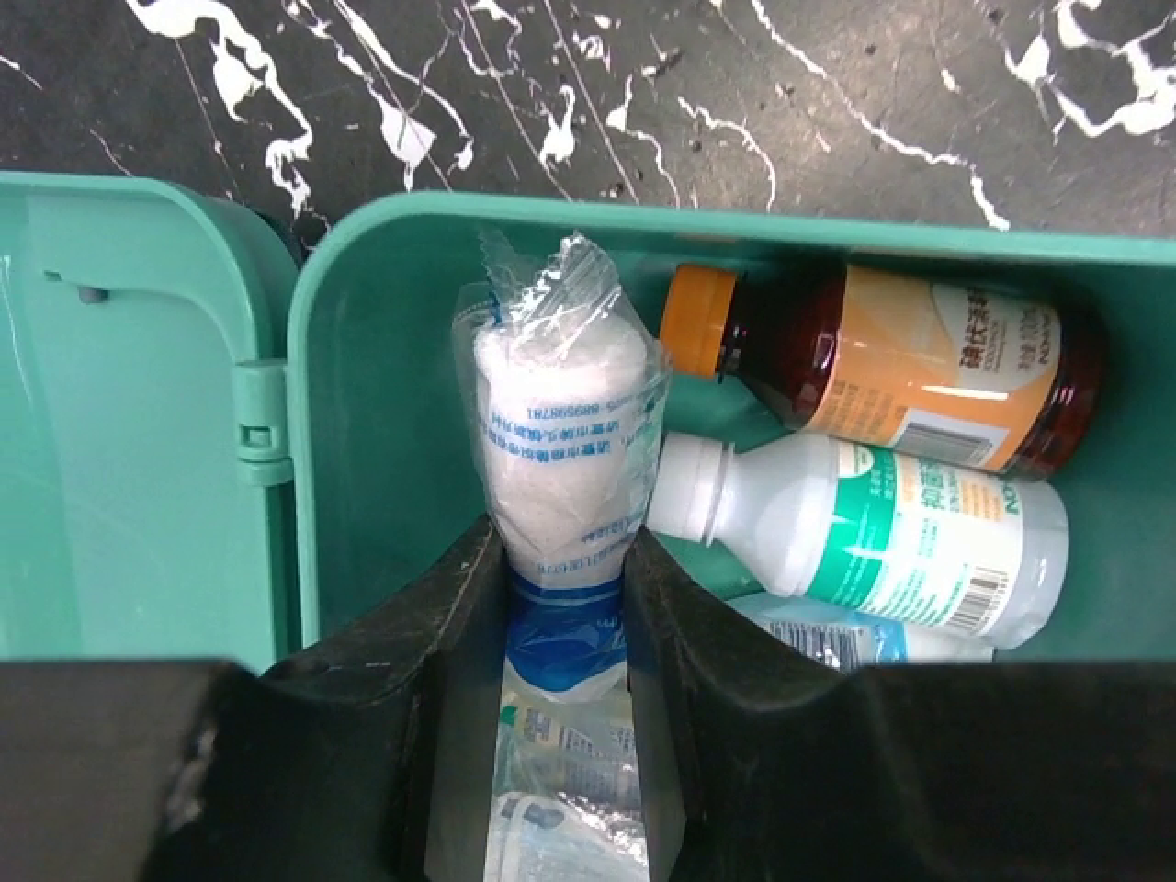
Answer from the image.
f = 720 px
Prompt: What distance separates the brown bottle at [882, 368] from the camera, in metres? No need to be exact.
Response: About 0.16 m.

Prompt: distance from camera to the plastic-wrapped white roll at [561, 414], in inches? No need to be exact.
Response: About 4 in.

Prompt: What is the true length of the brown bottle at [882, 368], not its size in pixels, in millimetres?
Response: About 99 mm.

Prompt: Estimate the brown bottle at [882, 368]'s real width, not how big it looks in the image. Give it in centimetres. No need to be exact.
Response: About 4 cm.

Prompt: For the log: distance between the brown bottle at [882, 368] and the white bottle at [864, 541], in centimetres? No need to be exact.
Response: About 4 cm.

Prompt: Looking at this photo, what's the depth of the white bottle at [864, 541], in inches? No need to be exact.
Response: About 7 in.

